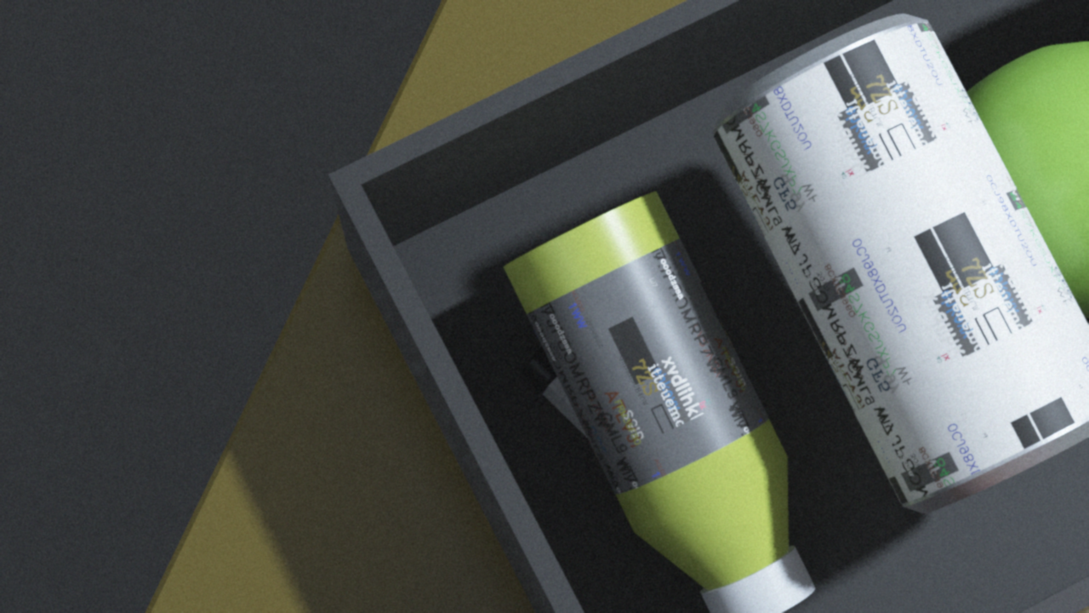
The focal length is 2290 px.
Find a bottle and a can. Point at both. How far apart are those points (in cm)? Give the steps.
Bottle: at (666, 403), depth ≈ 63.1 cm
Can: at (912, 260), depth ≈ 59.0 cm
Offset in the image plane ≈ 7.2 cm
Depth offset = 63.1 − 59.0 = 4.1 cm
Total distance = √(offset in the image plane² + depth offset²) = √(7.2² + 4.1²) = 8.3 cm
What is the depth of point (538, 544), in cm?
61.1
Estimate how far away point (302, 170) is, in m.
1.444
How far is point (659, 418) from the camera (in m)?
0.631
